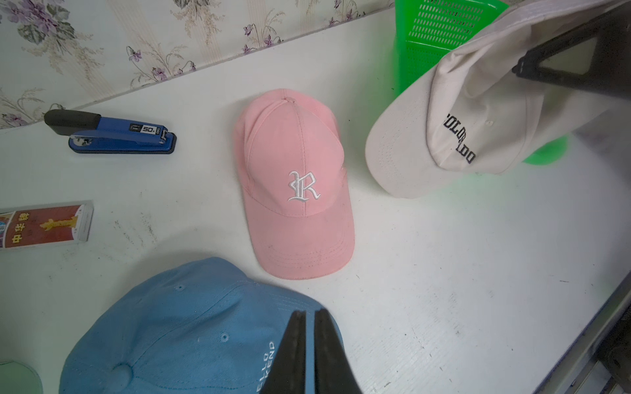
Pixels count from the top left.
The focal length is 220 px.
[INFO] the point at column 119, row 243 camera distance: 0.314 m
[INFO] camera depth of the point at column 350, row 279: 0.328 m
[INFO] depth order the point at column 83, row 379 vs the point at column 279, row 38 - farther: The point at column 279, row 38
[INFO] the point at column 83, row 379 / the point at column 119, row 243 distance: 0.180 m
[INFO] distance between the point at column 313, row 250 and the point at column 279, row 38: 0.473 m
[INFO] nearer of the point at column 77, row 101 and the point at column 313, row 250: The point at column 313, row 250
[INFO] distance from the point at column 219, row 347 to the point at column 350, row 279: 0.194 m
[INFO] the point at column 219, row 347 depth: 0.190 m
